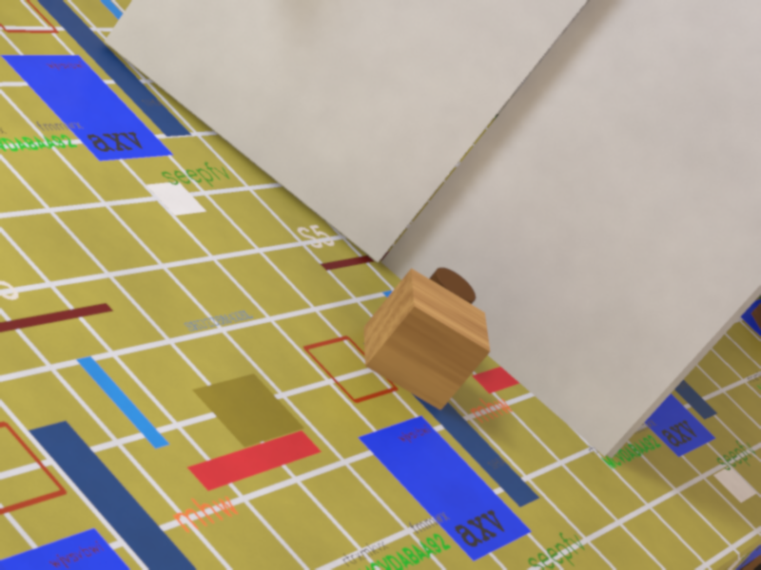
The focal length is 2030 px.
Question: Could you estimate how far the block at column 425, row 339 is from the camera (cm)?
Answer: approximately 97.4 cm

Question: What's the range from the camera to point column 758, row 305 (cm)?
Answer: approximately 139.8 cm

Question: Find the distance between point column 432, row 165 and the camera. (Unit: cm)
Answer: approximately 105.2 cm

Question: Please tell me the depth of point column 512, row 73 as seen from the camera. (Unit: cm)
Answer: approximately 102.6 cm

Question: What is the direct line distance between the block at column 425, row 339 and point column 432, row 165 (cm)?
Answer: approximately 11.7 cm

Question: I'd like the distance from the camera to point column 428, row 392. (Unit: cm)
Answer: approximately 98.9 cm

Question: Depth estimate for point column 592, row 305, please. (Unit: cm)
Answer: approximately 105.3 cm

Question: Camera distance of point column 368, row 325 (cm)?
Answer: approximately 100.8 cm

